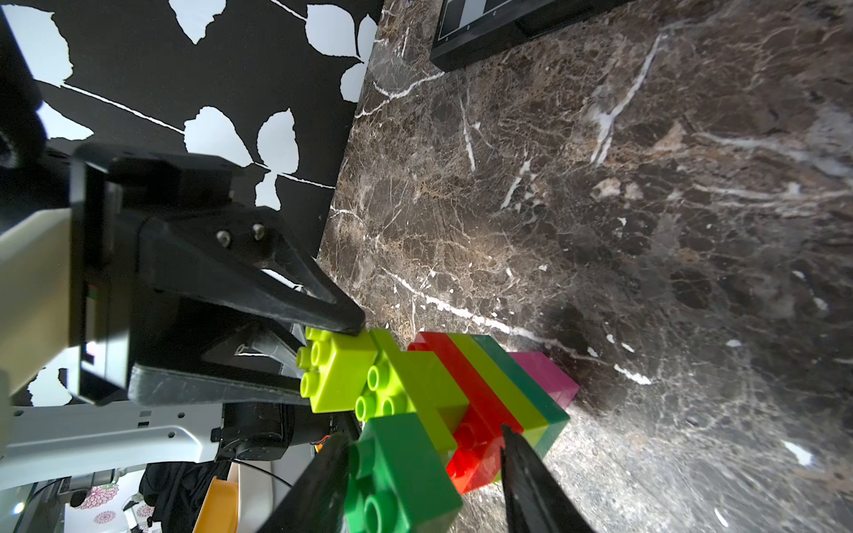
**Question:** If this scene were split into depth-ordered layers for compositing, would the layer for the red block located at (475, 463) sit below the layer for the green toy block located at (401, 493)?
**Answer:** yes

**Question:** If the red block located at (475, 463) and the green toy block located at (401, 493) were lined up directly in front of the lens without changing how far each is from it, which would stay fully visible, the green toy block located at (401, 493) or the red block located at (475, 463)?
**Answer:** the green toy block

